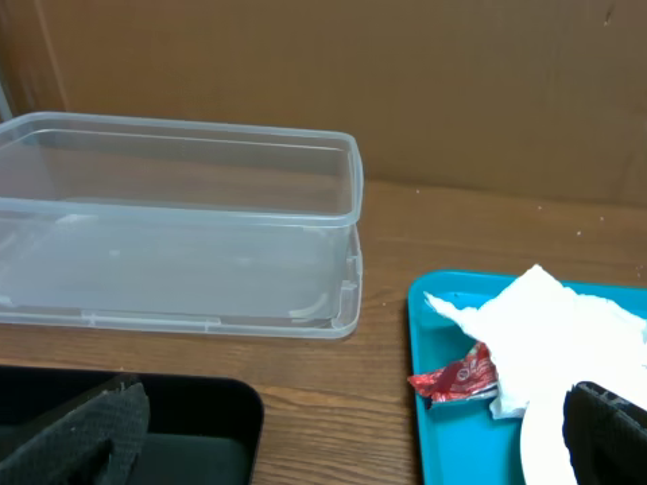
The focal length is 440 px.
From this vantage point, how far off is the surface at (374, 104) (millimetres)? 572 mm, roughly.
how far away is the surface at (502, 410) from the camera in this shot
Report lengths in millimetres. About 268 mm from the camera.
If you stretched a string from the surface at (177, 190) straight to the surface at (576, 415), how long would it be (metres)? About 0.458 m apart.
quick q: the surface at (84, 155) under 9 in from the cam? No.
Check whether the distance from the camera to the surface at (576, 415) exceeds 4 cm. Yes.
